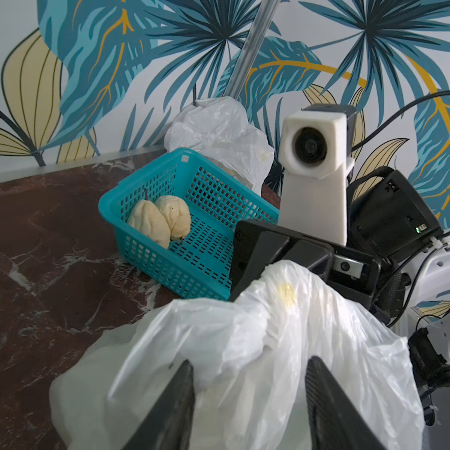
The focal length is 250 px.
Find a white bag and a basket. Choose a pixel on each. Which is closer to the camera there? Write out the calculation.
White bag: at (248, 342), depth ≈ 9.6 cm
Basket: at (190, 267), depth ≈ 33.9 cm
Depths: 9.6 < 33.9
Closer to the camera: white bag
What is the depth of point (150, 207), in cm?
40.0
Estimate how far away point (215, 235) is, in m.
0.548
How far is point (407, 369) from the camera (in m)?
0.112
